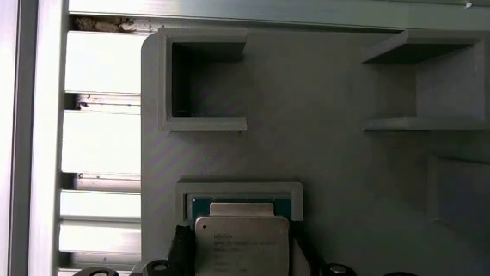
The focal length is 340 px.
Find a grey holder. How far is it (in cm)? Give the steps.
Pixel: (449, 61)
Edges: (426, 31), (427, 129)
Size in the image = √((427 - 426)² + (129 - 31)²) = 98 px
Actual size ≈ 3.7 cm
Depth = focal length × actual size / size in the image = 340 × 3.7 / 98 = 12.8 cm
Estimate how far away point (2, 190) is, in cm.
16.7
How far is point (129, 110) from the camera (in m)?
0.17
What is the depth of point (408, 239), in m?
0.17
